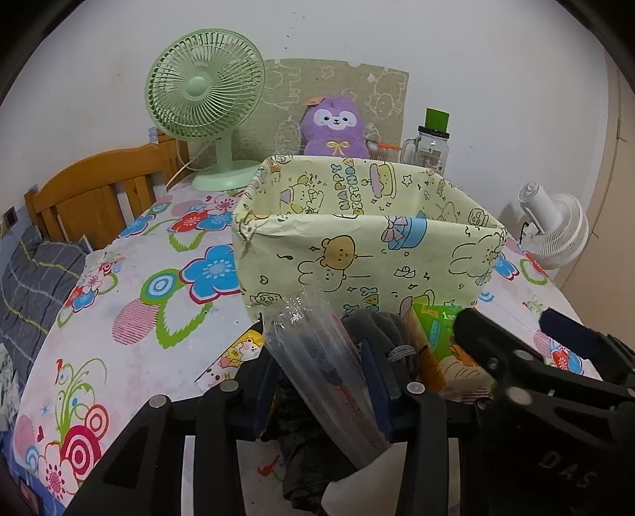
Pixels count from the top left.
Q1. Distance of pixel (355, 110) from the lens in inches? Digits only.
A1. 17.7

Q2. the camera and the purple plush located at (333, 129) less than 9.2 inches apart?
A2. No

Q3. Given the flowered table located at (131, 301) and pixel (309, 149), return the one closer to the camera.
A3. flowered table located at (131, 301)

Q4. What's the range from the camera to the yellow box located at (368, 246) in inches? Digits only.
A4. 5.4

